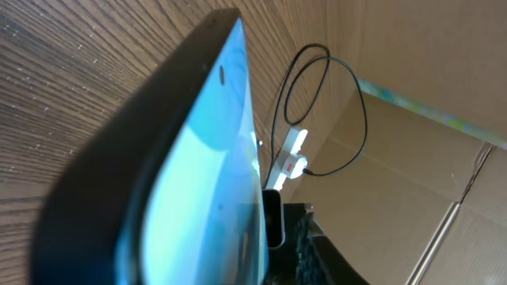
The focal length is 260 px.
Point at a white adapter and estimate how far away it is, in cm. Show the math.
Position in the image: (291, 162)
Edges: (278, 155), (305, 167)
Apparent span = √((305 − 278)² + (167 − 155)²) = 30 px
Physical span ≈ 6.7 cm
Depth = focal length × physical span / apparent span = 260 × 6.7 / 30 = 58.1 cm
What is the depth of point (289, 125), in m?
0.547
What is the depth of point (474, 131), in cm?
79.2
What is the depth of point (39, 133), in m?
0.165
